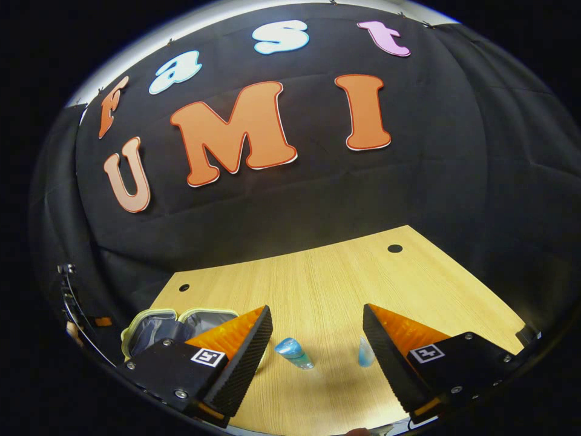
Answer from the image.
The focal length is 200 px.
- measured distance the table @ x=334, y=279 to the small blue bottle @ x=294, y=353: 14 in
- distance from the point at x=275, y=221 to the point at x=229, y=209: 6 in
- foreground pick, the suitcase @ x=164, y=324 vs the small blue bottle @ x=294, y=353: The small blue bottle
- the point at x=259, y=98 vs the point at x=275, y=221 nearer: The point at x=259, y=98
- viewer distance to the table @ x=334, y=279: 22 in
